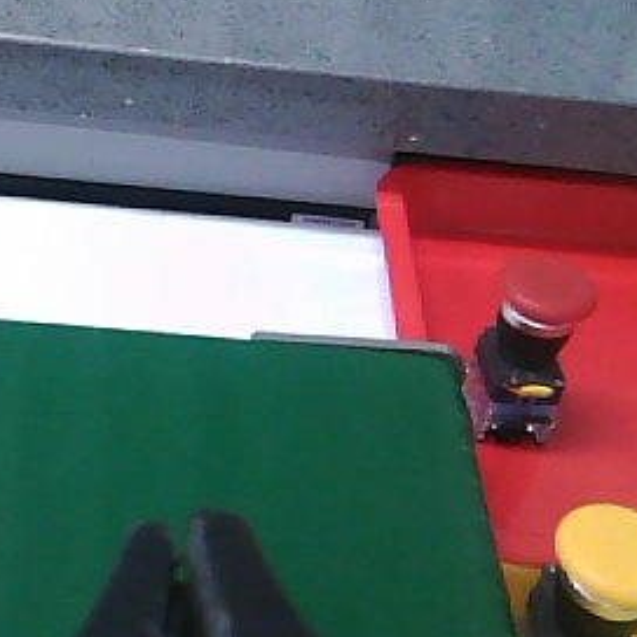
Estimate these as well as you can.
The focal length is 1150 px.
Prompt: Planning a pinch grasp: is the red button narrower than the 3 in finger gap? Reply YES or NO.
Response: YES

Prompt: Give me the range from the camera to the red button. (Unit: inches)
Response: 17.6

